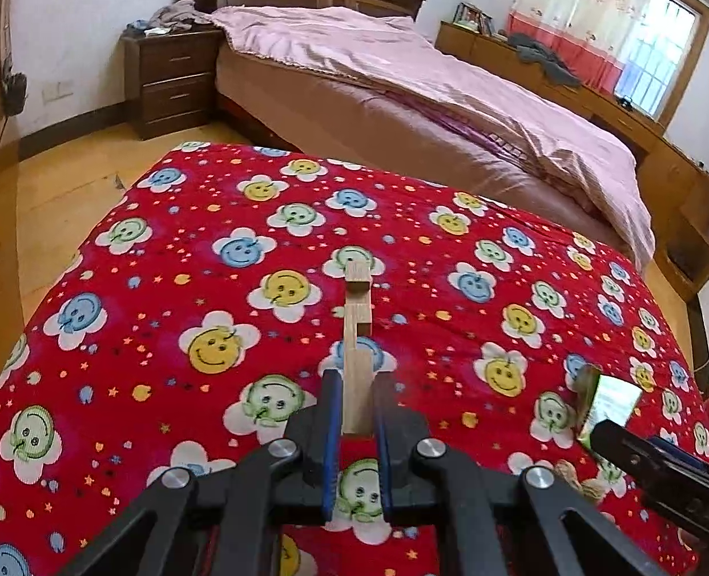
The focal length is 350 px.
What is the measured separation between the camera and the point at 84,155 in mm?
1197

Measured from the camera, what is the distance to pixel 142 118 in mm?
1270

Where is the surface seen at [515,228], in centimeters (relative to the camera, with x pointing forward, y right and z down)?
(32.2, 16.1, -6.0)

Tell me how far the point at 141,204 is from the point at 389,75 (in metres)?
1.010

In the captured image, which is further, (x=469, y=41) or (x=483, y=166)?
(x=469, y=41)

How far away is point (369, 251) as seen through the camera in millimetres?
244

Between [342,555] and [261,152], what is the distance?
32.0 cm

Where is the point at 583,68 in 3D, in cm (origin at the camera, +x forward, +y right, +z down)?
(222.7, 207.2, -201.5)

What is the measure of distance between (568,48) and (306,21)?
250.9 centimetres

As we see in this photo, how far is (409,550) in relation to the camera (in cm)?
11.7

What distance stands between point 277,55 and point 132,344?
1.379 meters

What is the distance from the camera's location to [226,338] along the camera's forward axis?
0.169 meters

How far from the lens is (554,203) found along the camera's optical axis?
2.422 ft

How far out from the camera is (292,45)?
1.170 metres

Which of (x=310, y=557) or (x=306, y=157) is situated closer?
(x=310, y=557)

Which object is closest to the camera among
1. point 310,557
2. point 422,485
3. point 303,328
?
point 422,485

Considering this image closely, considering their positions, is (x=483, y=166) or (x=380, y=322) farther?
(x=483, y=166)

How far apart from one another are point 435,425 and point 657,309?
355 millimetres

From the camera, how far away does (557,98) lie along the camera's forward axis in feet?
7.710

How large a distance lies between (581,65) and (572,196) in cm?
280.3

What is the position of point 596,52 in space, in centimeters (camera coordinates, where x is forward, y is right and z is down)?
(206.1, 217.7, -214.6)

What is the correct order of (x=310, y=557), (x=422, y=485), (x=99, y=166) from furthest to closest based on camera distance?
(x=99, y=166)
(x=310, y=557)
(x=422, y=485)

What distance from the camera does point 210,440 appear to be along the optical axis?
0.131m
